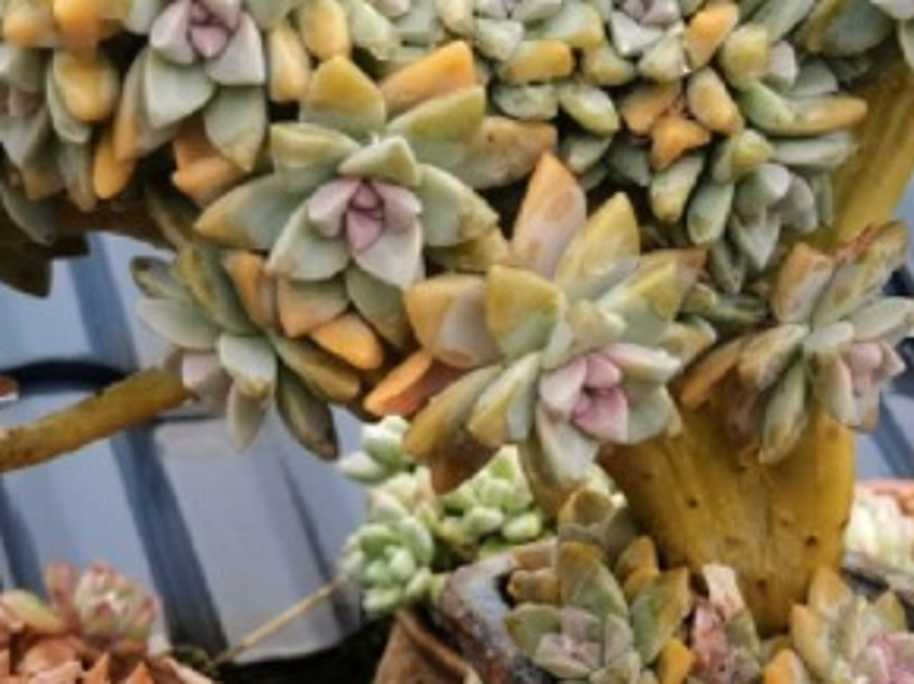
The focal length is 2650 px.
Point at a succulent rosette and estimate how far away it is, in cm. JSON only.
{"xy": [546, 342], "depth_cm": 54.6}
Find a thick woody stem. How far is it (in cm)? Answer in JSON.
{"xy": [805, 480], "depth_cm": 66.3}
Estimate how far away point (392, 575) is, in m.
0.88
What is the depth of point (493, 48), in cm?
56.3
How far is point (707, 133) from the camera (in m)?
0.57
